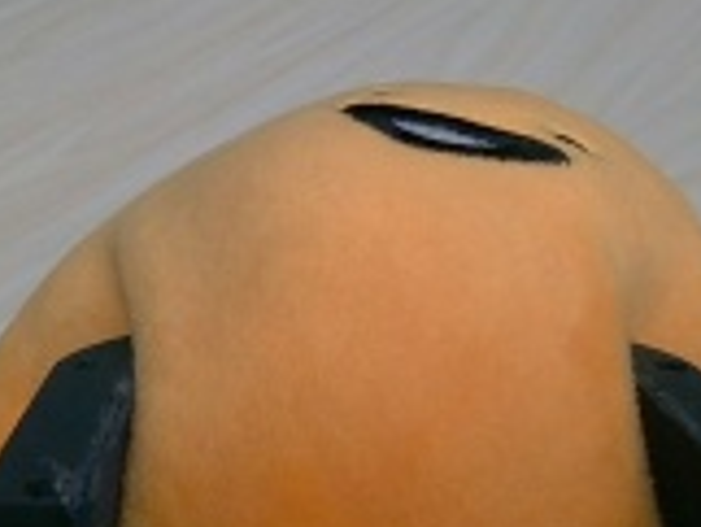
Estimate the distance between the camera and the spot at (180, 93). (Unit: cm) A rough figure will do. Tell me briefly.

The depth is 37 centimeters.

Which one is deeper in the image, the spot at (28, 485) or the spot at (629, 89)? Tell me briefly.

Farther: the spot at (629, 89)

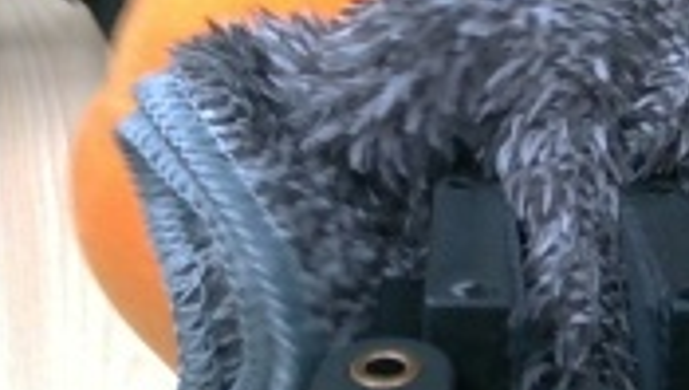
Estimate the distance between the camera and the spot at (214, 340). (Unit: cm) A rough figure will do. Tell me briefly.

The depth is 10 centimeters.

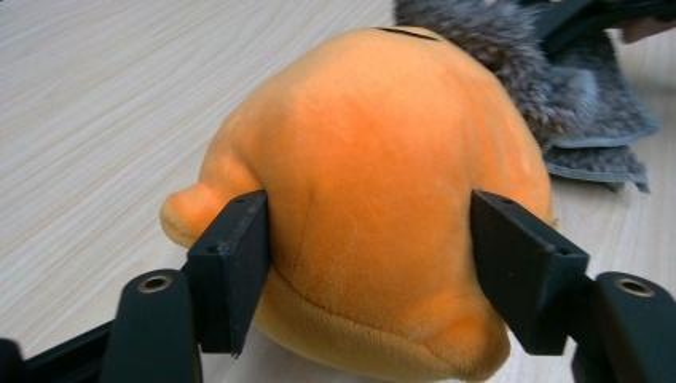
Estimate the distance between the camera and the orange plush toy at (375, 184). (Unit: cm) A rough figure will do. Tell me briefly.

The depth is 8 centimeters.

